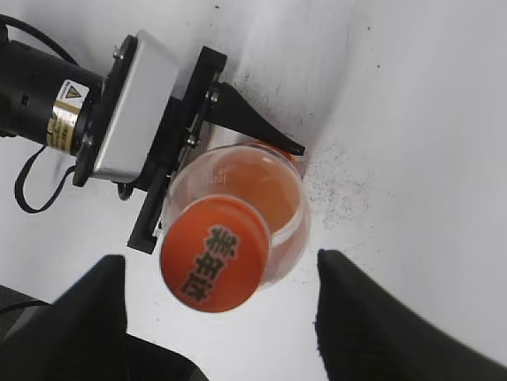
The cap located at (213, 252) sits 1.3 centimeters from the gripper's fingertips.
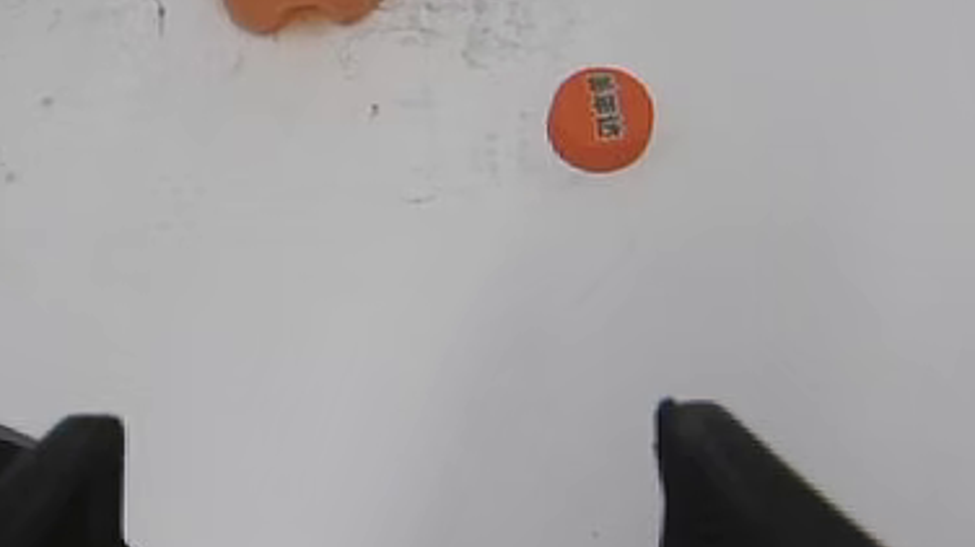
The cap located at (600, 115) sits 24.3 centimeters from the gripper's fingertips.
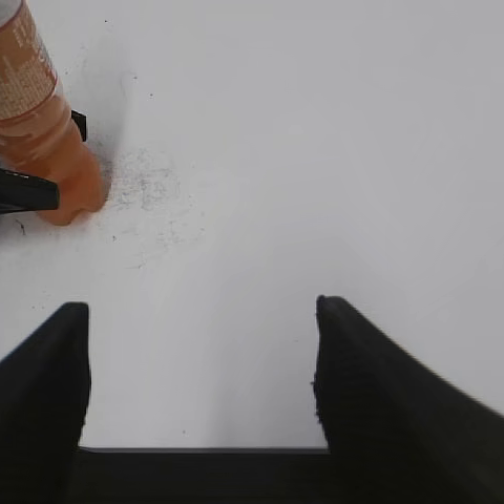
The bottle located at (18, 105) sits 22.3 centimeters from the gripper's fingertips.
